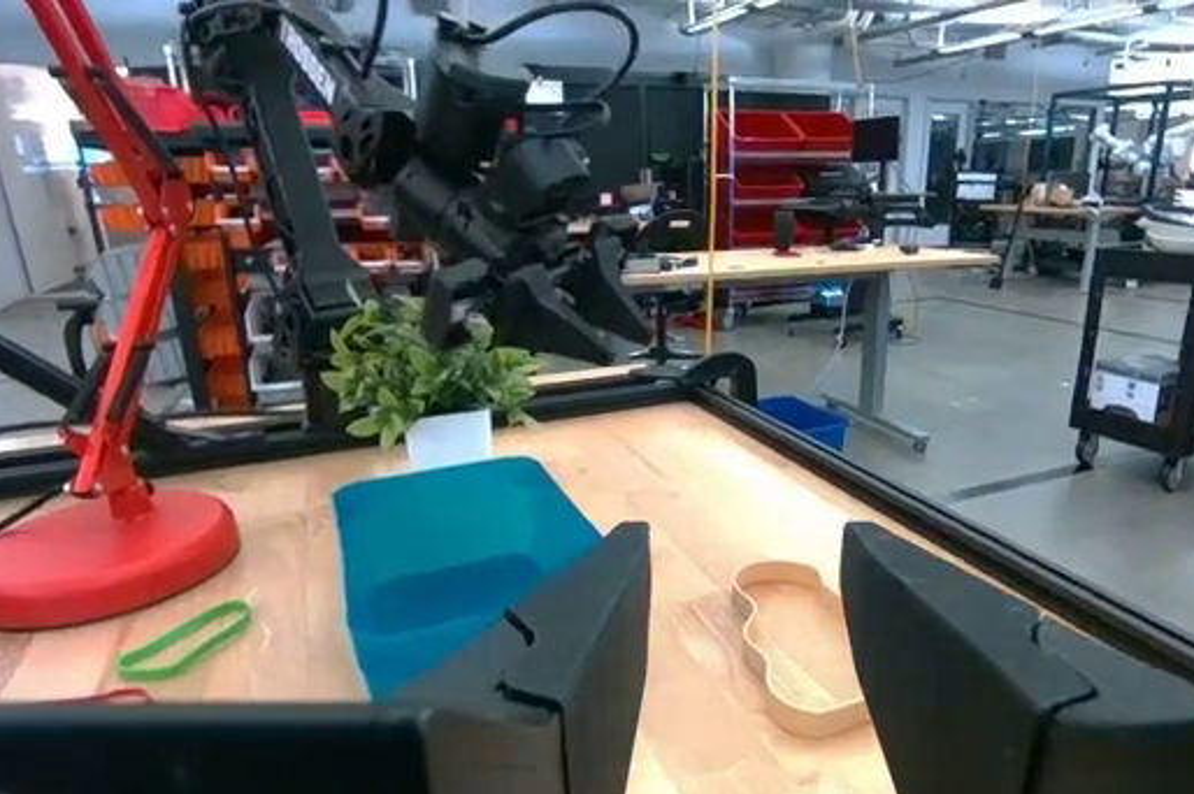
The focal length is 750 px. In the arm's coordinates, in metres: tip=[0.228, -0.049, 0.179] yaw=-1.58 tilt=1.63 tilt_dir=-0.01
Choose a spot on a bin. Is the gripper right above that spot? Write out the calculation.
Bin: at (456, 558)
Where the gripper would land: below the image
Gap right in the image ≈ -0.157 m
Gap up in the image ≈ 0.348 m
Image right, in the arm's axes = (cos(yaw), sin(yaw)) = (cos(-1.58), sin(-1.58)) = (-0.009, -1.000)
Image up, in the arm's axes = (-sin(yaw), cos(yaw)) = (1.000, -0.009)
Move = gap right × image right + gap up × image up = -0.157 × (-0.009, -1.000) + 0.348 × (1.000, -0.009) = (0.349, 0.154) m
Target = tip + move = (0.228, -0.049) + (0.349, 0.154) = (0.577, 0.105) m
Distance to move = √(0.349² + 0.154²) = 0.381 m
Lined up (within 0.02 m)? 0.381 ≥ 0.02, so no
